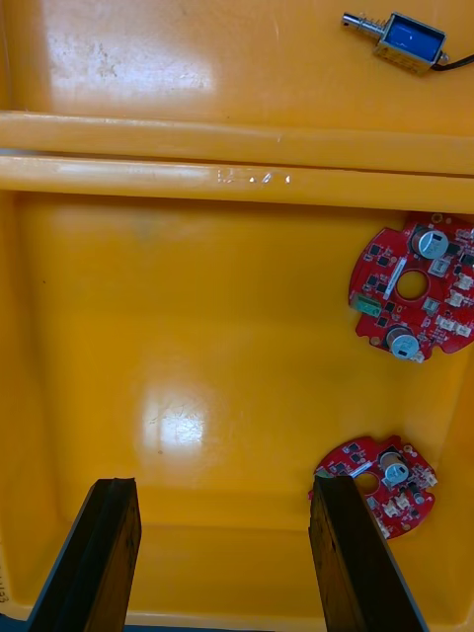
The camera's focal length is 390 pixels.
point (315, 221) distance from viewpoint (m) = 0.236
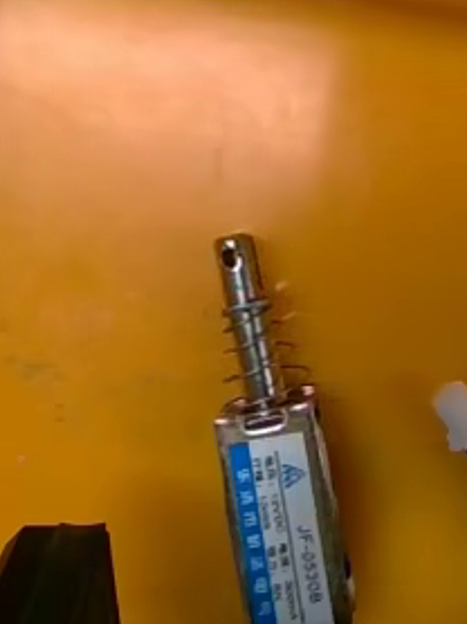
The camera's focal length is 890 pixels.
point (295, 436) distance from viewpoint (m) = 0.124
